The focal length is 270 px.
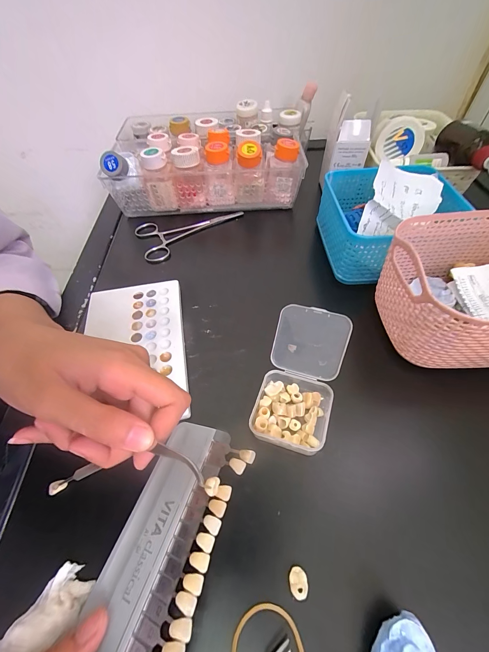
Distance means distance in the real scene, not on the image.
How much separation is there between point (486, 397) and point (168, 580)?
314 millimetres

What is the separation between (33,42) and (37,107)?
90 mm

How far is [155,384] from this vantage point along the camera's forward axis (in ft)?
0.523

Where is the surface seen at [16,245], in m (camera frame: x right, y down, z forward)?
(-0.244, -0.086, 0.294)

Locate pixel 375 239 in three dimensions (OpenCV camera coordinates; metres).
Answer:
(0.121, -0.080, 0.253)

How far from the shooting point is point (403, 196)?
0.963ft

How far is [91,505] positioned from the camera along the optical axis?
13.48 inches

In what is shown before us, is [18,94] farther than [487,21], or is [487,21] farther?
[18,94]

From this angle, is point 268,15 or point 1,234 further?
point 268,15

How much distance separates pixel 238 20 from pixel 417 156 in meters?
0.431

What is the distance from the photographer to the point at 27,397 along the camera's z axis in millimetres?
142

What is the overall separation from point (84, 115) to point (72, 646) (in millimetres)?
691

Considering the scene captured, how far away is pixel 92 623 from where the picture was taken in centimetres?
14.1

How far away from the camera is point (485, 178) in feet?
1.292

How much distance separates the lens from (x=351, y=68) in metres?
0.508

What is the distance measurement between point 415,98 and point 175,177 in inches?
23.23

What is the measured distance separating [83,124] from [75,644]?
0.690 m

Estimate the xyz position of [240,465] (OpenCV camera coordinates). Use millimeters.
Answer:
(-3, 89, 175)

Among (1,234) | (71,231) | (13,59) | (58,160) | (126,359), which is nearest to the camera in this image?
(126,359)

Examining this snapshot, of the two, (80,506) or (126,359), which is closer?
(126,359)

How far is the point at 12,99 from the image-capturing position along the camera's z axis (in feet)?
1.612

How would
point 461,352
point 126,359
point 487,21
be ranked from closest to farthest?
point 126,359 < point 461,352 < point 487,21

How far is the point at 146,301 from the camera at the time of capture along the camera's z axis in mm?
288
